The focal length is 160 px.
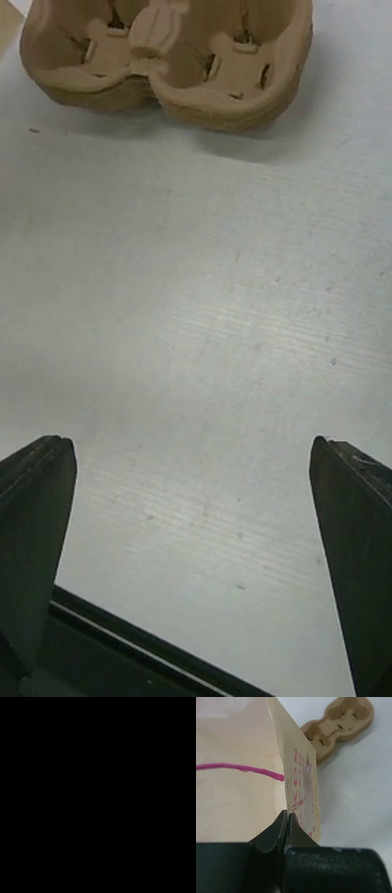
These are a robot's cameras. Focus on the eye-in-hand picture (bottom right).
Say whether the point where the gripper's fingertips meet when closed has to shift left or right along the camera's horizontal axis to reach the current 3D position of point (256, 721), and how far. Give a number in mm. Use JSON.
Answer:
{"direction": "left", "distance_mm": 37}

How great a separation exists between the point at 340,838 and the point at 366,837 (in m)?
0.064

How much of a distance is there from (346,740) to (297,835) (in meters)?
0.380

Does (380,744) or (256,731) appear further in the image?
(380,744)

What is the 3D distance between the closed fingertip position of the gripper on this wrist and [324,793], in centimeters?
32.1

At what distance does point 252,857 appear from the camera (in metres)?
0.040

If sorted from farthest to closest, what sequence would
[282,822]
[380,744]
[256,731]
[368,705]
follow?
[380,744] → [368,705] → [256,731] → [282,822]

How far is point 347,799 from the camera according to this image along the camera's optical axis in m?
0.434

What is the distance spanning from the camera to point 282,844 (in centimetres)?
7.7

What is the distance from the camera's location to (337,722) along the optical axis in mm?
437

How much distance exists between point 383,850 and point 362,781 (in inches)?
7.15

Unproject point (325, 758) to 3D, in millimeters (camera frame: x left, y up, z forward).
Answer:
(-82, 94, 419)

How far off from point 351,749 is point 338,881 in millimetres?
462

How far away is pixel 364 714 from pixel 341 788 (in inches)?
7.51

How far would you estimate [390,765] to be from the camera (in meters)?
0.406

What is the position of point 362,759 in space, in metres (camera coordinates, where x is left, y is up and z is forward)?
(-0.183, 0.095, 0.431)

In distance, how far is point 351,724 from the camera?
0.428 metres

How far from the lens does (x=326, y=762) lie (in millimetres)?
463

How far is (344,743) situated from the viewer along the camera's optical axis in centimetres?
45.1

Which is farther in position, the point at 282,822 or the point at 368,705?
the point at 368,705

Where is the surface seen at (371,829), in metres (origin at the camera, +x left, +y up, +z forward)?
(-0.198, -0.088, 0.405)

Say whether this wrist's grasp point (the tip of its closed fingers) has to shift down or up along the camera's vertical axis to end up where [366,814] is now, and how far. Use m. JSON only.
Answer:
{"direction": "down", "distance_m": 0.032}

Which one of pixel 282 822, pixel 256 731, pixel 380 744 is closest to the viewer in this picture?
pixel 282 822

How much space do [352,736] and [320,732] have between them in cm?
8.2

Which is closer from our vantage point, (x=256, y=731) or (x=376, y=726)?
(x=256, y=731)

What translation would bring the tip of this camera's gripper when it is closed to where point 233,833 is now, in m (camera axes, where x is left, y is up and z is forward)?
(0.077, -0.033, 0.069)

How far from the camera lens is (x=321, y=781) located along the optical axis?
1.517 feet
